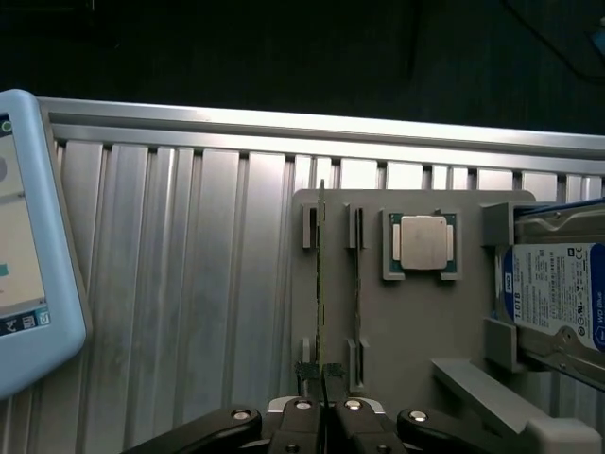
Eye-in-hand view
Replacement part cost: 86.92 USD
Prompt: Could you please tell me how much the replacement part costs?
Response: 86.92 USD

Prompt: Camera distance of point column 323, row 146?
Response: 32.3 cm

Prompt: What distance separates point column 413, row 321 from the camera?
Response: 30.9 cm

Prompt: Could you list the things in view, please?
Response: Gripper, grey holder, processor chip, hard drive, thin upright boards, device with a screen, ribbed metal surface

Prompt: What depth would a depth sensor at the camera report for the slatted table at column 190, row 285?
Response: 31.5 cm

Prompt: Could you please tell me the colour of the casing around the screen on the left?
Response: Light blue

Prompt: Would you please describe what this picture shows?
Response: A gripper is holding the end of a thin upright board in a grey holder that also carries a processor chip and a hard drive, on a ribbed metal surface beside a device with a screen.

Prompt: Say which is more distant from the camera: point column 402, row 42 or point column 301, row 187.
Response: Point column 402, row 42

